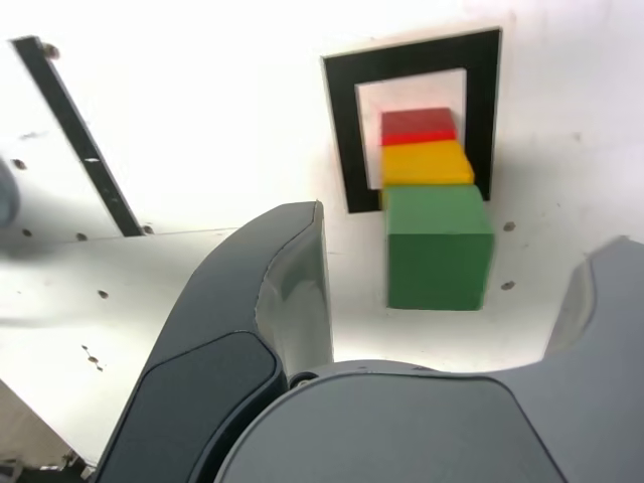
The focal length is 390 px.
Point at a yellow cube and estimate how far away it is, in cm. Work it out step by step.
Position in the image: (437, 161)
Edge pixels: (383, 164), (468, 161)
Span in pixels = sqrt((468 - 383)^2 + (164 - 161)^2) = 85 px
Physical span ≈ 4.0 cm
Depth = focal length * physical span / span in pixels = 390 * 4.0 / 85 = 18.4 cm
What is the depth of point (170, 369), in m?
0.070
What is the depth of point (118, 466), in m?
0.058
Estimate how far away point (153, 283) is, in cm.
35.4
